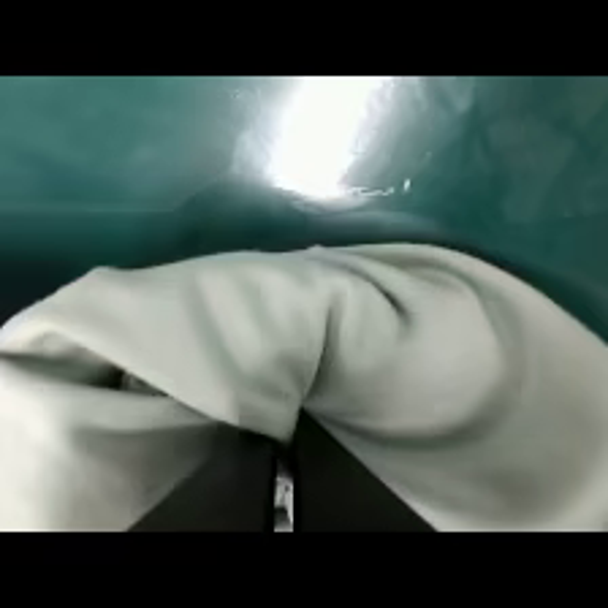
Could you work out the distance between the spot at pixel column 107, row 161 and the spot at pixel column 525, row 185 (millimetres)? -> 118 mm
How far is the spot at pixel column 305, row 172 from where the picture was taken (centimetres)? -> 18.1 cm
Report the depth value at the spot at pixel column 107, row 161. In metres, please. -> 0.192 m
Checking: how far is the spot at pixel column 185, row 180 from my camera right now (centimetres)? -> 18.9 cm
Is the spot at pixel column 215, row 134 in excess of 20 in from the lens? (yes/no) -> no
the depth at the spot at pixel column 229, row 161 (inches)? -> 7.2 in
